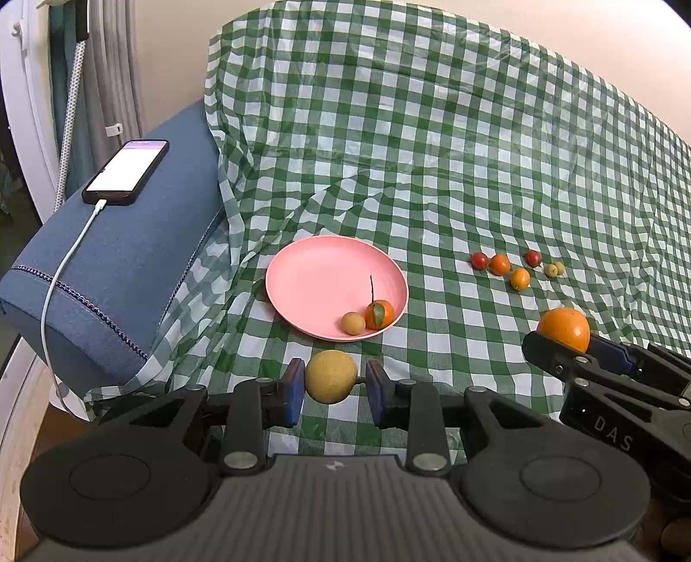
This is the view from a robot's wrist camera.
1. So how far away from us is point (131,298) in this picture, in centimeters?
Its depth is about 28.3 centimeters.
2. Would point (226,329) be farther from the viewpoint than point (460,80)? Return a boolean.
false
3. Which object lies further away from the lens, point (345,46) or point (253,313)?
point (345,46)
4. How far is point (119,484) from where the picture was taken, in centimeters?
4.3 centimeters, roughly.
